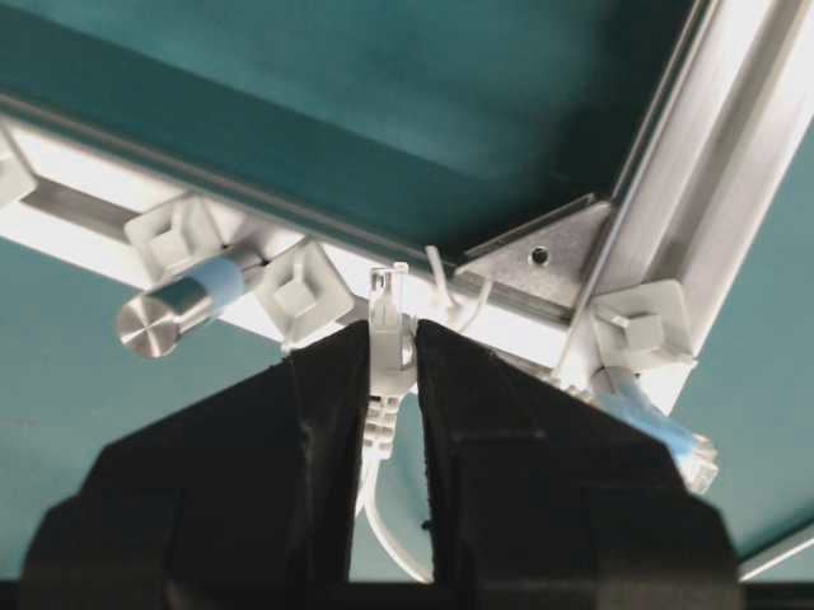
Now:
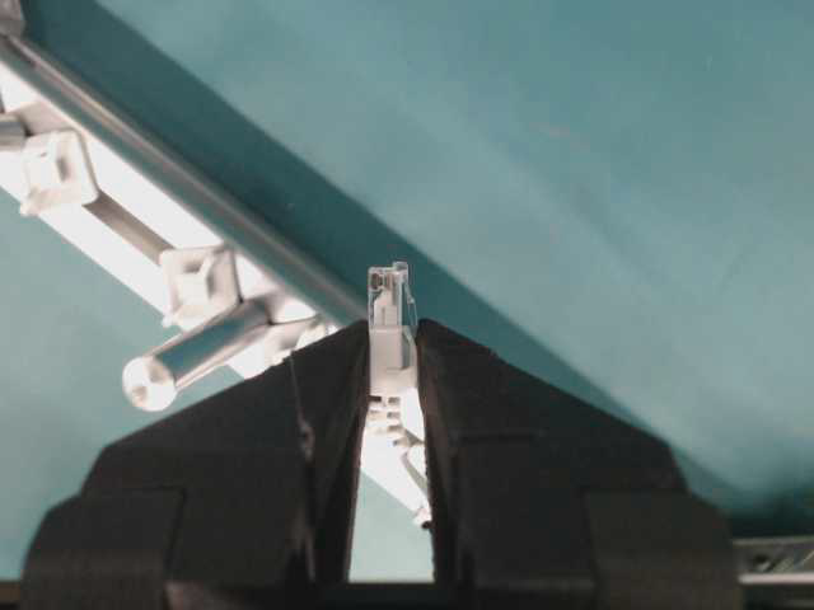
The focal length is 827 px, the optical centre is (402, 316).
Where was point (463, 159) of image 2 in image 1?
out of view
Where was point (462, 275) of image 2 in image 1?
[157, 55]
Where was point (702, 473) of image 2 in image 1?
[457, 174]
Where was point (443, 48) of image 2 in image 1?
out of view
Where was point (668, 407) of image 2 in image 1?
[399, 117]
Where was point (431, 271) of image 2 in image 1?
[126, 62]
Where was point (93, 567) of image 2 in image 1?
on the gripper
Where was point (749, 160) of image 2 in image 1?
out of view
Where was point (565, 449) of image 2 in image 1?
on the gripper
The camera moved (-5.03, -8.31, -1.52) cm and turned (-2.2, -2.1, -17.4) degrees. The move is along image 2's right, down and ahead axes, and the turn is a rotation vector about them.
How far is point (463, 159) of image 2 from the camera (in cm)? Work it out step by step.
In image 1: out of view, so can't triangulate
Estimated depth ≈ 23.1 cm
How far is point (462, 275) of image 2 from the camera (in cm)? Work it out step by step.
In image 1: (157, 55)
Lens distortion: small
With the camera's turn undone = (157, 55) rotated by (2.2, 2.1, 17.4) degrees = (280, -35)
Shift in y = -35 - 275 = -310 px
Pixels from centre = -35 - 316 = -351 px
Depth = (focal length × move down - pixels from centre × move ahead) / shift = (827 × (-8.31) - (-351) × (-1.52)) / (-310) = (-6872.37 - 533.52) / (-310) = -7405.89 / (-310) = 23.9 cm
